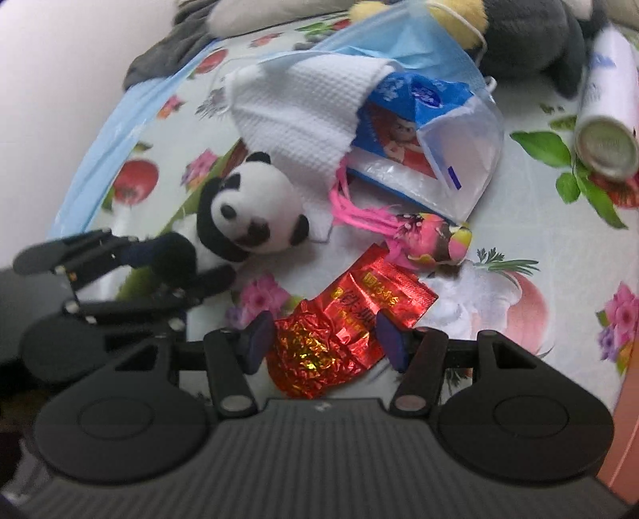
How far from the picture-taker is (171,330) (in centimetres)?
13.3

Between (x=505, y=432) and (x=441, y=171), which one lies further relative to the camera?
(x=441, y=171)

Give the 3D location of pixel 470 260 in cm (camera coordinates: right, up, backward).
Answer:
(8.8, -0.8, -16.3)

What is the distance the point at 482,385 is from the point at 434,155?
0.114m

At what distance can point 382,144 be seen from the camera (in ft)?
0.580

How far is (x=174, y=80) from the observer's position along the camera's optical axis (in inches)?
18.18

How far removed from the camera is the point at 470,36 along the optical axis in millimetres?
133

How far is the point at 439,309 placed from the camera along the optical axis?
15.9cm

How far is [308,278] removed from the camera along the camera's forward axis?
19.6 centimetres

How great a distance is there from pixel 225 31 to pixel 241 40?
0.297ft

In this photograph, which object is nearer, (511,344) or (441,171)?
(511,344)

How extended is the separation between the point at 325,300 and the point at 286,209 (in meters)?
0.055

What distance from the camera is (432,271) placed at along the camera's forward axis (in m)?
0.169

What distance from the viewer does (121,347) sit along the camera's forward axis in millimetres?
105

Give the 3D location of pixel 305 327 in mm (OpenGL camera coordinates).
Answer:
(-10, -43, -153)

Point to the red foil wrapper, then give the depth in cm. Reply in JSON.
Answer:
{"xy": [340, 331], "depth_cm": 14.9}

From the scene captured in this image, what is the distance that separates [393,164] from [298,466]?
0.165m

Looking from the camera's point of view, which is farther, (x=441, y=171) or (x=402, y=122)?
(x=402, y=122)
